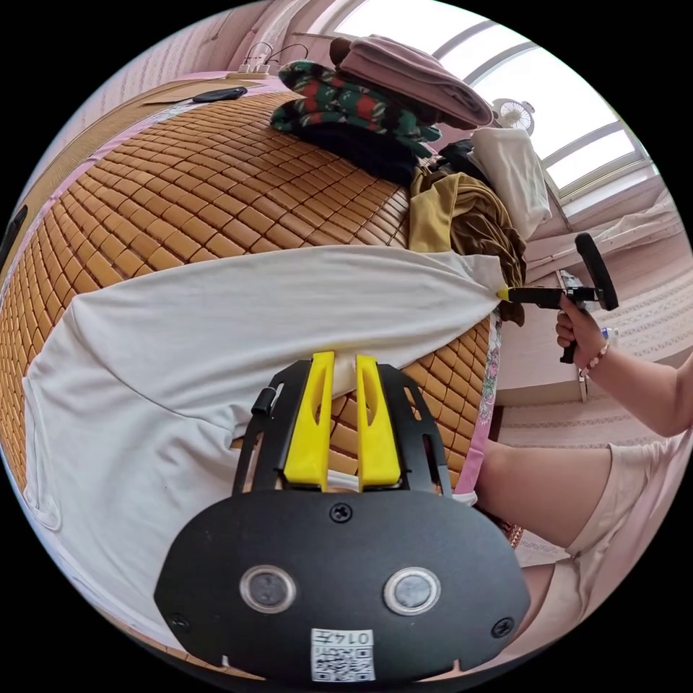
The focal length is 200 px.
Of pixel column 305, row 349 and pixel column 491, row 459, the one in front from the camera's view is pixel column 305, row 349.
The z-distance from the camera to pixel column 484, row 464 is 350 mm.
In camera coordinates, pixel column 294, row 376 has a depth of 102 mm.
Between pixel column 509, row 427 and pixel column 422, row 190, the more distant from the lens is pixel column 509, row 427.
